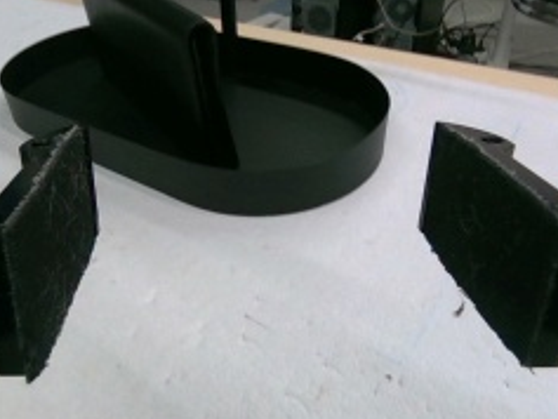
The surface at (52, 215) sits 8.6 cm from the camera.
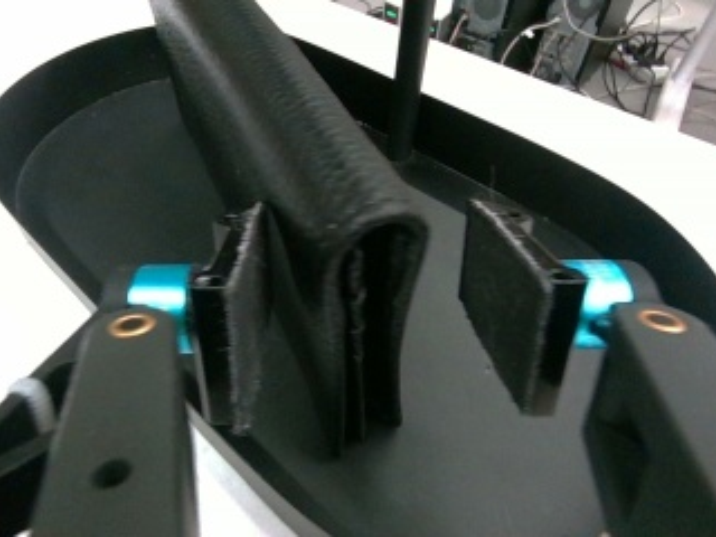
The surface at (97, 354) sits 6.1 cm from the camera.
